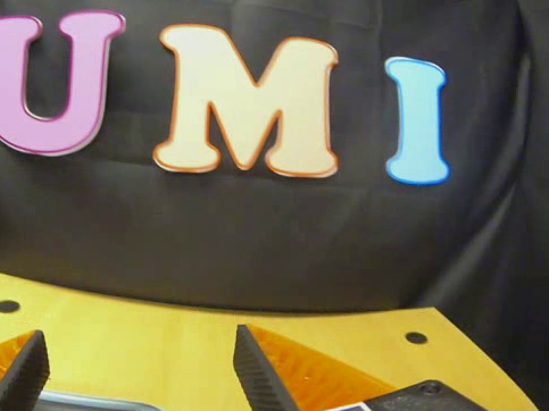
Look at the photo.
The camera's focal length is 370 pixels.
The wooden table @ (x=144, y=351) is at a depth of 530 millimetres.
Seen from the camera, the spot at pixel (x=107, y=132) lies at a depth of 572 millimetres.
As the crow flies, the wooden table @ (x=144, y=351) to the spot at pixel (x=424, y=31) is 901 millimetres.
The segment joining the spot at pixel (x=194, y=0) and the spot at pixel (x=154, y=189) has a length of 406 millimetres.
